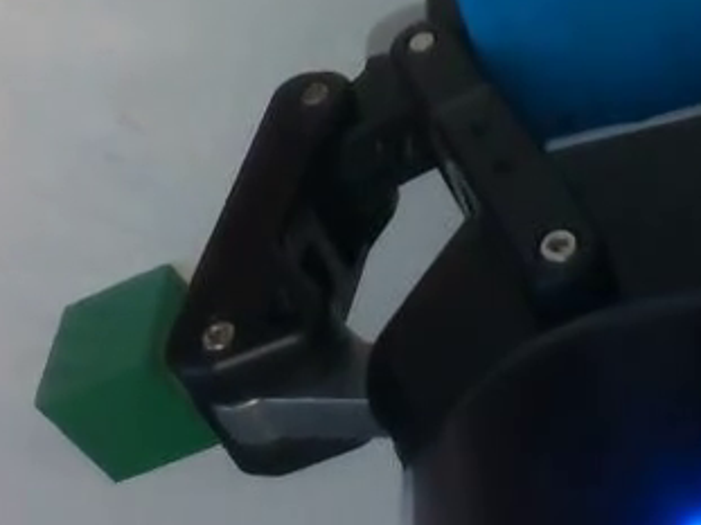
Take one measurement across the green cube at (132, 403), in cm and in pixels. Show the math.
Real size ≈ 6.8 cm
Endpoints: (93, 295), (155, 467)
Size in the image = sqrt((155 - 93)^2 + (467 - 295)^2) = 183 px
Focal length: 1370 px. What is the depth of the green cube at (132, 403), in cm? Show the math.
Depth = focal length * real size / size in the image = 1370 * 6.8 / 183 = 50.9 cm
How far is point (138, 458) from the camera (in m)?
0.505
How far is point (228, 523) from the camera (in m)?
0.606
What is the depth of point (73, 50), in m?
0.457
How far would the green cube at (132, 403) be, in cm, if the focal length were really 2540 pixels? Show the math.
Depth = focal length * real size / size in the image = 2540 * 6.8 / 183 = 94.4 cm
